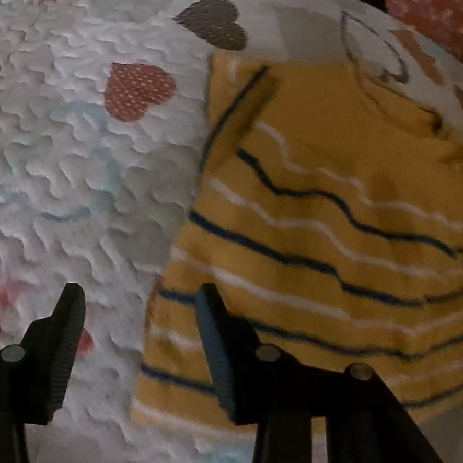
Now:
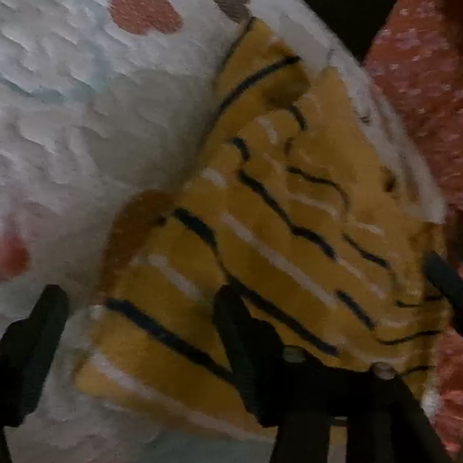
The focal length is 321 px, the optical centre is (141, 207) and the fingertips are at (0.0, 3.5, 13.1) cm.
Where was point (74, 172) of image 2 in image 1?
[111, 270]
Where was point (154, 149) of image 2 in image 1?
[173, 229]
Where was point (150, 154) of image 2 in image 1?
[170, 235]
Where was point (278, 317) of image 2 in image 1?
[302, 343]
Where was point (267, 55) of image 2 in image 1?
[238, 81]
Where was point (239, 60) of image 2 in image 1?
[218, 100]
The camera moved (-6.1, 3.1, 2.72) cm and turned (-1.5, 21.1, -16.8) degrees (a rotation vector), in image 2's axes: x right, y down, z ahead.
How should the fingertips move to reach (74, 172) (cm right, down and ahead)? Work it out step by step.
In image 1: (111, 270)
Lens distortion: small
Without the rotation = (111, 270) rotated by (1.5, -21.1, 16.8) degrees = (-35, 237)
Disparity in x = -35 - 74 = -109 px
Pixels from centre = -35 - 141 = -176 px
Depth = (focal length · move right - pixels from centre · move ahead) / disparity = (321 · (-6.1) - (-176) · 2.72) / (-109) = (-1958.1 - (-478.72)) / (-109) = -1479.38 / (-109) = 13.6 cm
Right of the camera = (x - centre x) · depth / focal length = (74 - 141) · 13.6 / 321 = -2.8 cm
Down from the camera = (y - centre y) · depth / focal length = (172 - 207) · 13.6 / 321 = -1.5 cm
Offset = (right, down, depth) - fingertips = (-2.8, -1.5, 13.6) - (0.0, 3.5, 13.1) = (-2.8, -5.0, 0.5) cm
Would closing now pinch that exact spot? no
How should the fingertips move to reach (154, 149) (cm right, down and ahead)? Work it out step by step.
In image 1: (173, 229)
Lens distortion: small
Without the rotation = (173, 229) rotated by (1.5, -21.1, 16.8) degrees = (47, 212)
Disparity in x = 47 - 154 = -107 px
Pixels from centre = 47 - 141 = -94 px
Depth = (focal length · move right - pixels from centre · move ahead) / disparity = (321 · (-6.1) - (-94) · 2.72) / (-107) = (-1958.1 - (-255.68)) / (-107) = -1702.42 / (-107) = 15.9 cm
Right of the camera = (x - centre x) · depth / focal length = (154 - 141) · 15.9 / 321 = 0.6 cm
Down from the camera = (y - centre y) · depth / focal length = (149 - 207) · 15.9 / 321 = -2.9 cm
Offset = (right, down, depth) - fingertips = (0.6, -2.9, 15.9) - (0.0, 3.5, 13.1) = (0.6, -6.4, 2.8) cm
Would closing now pinch that exact spot? no
